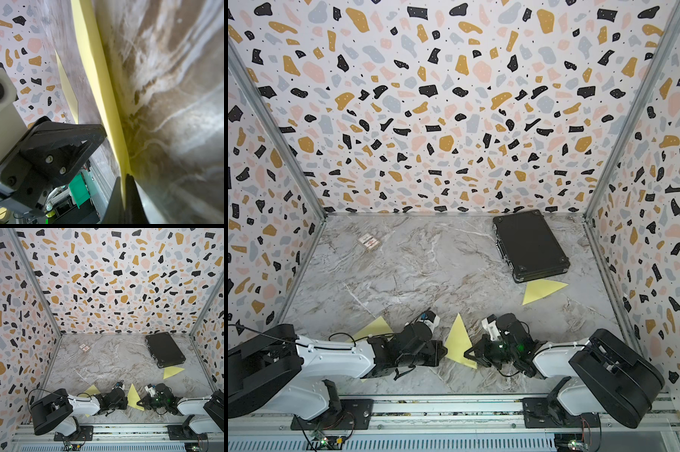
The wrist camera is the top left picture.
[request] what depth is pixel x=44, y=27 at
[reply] 35.5 cm
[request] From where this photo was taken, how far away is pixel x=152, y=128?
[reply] 7.2 cm
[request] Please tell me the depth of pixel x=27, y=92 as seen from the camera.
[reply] 63.0 cm
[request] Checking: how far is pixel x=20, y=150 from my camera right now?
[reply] 13.4 cm
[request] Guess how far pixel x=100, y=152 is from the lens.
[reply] 20.8 cm
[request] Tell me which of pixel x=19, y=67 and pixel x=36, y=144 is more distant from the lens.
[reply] pixel x=19, y=67
